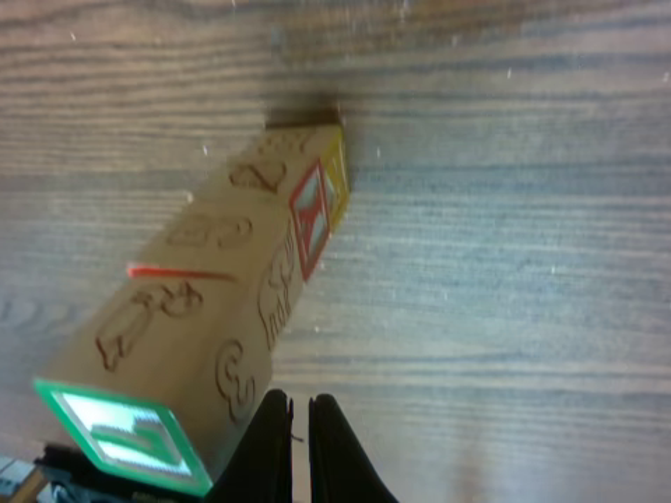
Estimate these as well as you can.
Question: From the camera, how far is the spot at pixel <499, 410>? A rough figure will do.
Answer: 0.23 m, roughly.

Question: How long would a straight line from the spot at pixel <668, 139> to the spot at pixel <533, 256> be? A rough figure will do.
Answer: They're about 0.06 m apart.

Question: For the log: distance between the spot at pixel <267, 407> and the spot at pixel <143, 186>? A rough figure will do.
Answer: roughly 0.15 m

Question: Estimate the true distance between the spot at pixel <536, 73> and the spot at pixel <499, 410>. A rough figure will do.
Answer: Approximately 0.16 m.

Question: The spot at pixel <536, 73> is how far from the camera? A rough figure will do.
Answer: The camera is 0.14 m from the spot at pixel <536, 73>.

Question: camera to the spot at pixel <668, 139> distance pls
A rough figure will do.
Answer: About 0.14 m.

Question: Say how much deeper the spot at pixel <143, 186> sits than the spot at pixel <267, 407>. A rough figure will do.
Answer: Close to 0.12 m.

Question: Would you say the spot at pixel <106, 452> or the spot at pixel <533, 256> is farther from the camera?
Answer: It would be the spot at pixel <533, 256>.

